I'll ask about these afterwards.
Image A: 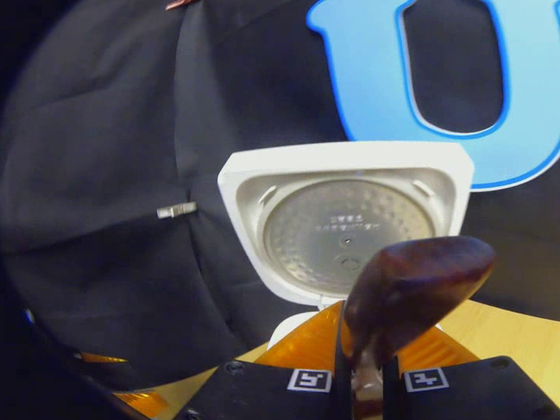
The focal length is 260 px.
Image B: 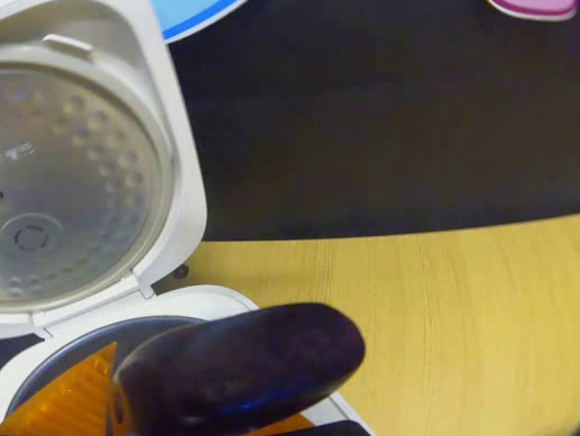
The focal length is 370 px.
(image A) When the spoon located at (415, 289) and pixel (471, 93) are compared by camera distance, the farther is pixel (471, 93).
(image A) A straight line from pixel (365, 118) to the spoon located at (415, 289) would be 23.4 centimeters long.
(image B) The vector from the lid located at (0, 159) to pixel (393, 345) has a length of 40.5 centimeters.
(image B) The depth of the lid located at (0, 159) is 13.2 centimeters.
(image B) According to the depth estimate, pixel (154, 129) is 16.9 centimeters from the camera.
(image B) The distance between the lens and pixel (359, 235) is 45.9 centimeters.
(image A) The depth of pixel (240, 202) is 23.1 centimeters.
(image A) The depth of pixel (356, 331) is 7.2 centimeters.
